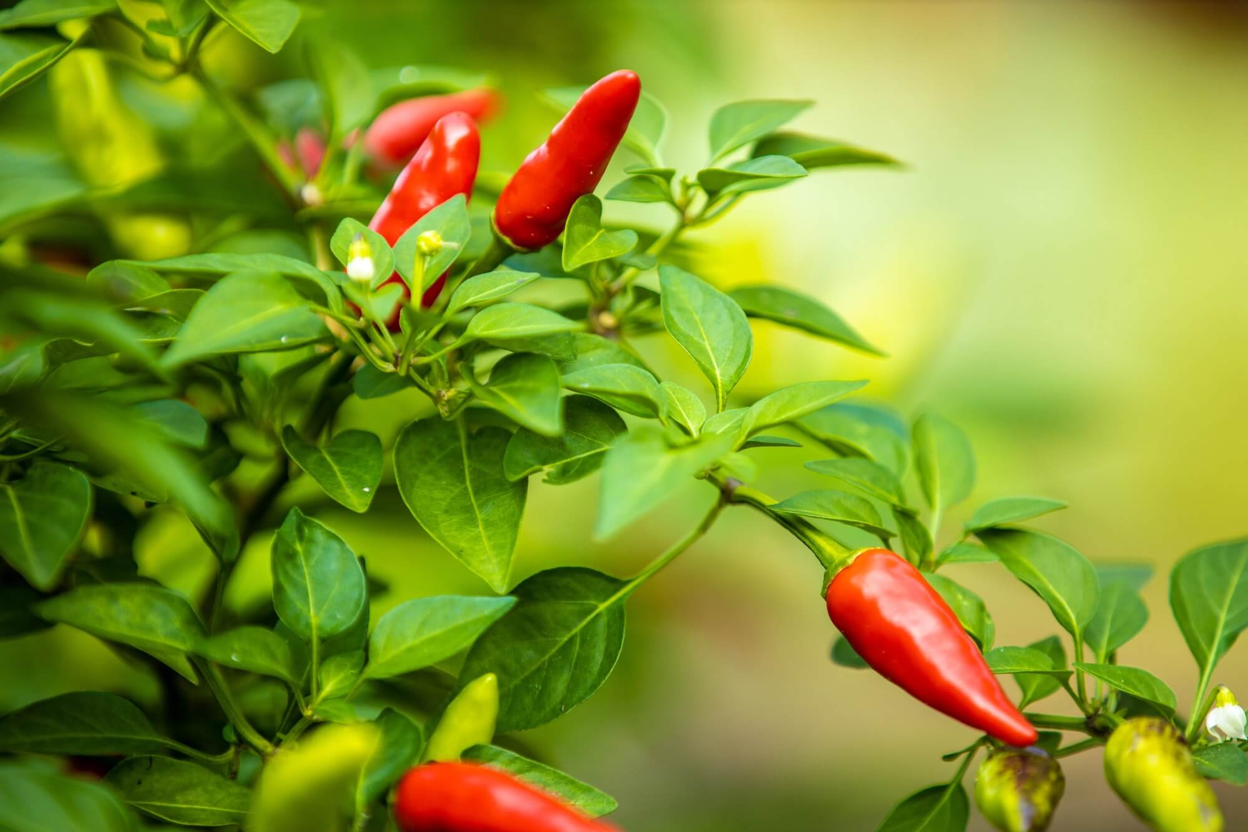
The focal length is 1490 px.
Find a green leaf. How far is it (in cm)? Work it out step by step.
Position in the image: (462, 494)
Edge pixels: (422, 421), (504, 591)
Apparent size = √((504 − 422)² + (591 − 421)²) = 189 px
Actual size ≈ 3.1 cm
Depth = focal length × actual size ÷ apparent size = 1490 × 3.1 ÷ 189 = 24.4 cm
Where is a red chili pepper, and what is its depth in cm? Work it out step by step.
Position in the image: (920, 643)
Edge pixels: (842, 568), (1029, 743)
Apparent size = √((1029 − 842)² + (743 − 568)²) = 256 px
Actual size ≈ 4.0 cm
Depth = focal length × actual size ÷ apparent size = 1490 × 4.0 ÷ 256 = 23.3 cm
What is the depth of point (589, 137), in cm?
25.5
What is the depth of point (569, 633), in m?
0.251
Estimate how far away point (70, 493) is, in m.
0.221
